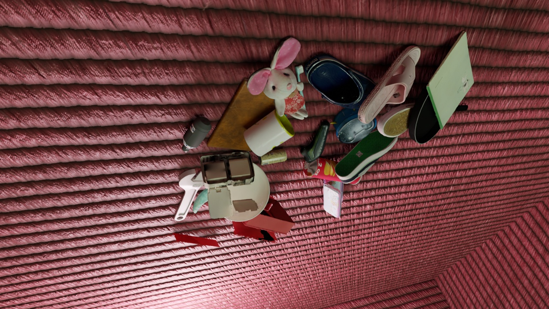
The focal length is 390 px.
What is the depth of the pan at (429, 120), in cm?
119.8
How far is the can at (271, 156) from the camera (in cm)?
117.4
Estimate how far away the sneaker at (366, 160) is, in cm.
127.2
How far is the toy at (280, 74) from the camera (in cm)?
91.1
